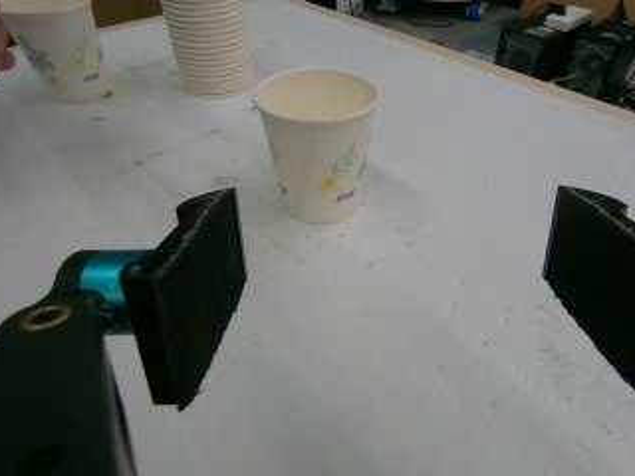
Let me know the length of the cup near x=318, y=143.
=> about 9.8 centimetres
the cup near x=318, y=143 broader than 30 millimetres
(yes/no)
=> yes
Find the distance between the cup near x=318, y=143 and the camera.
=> about 23.7 centimetres
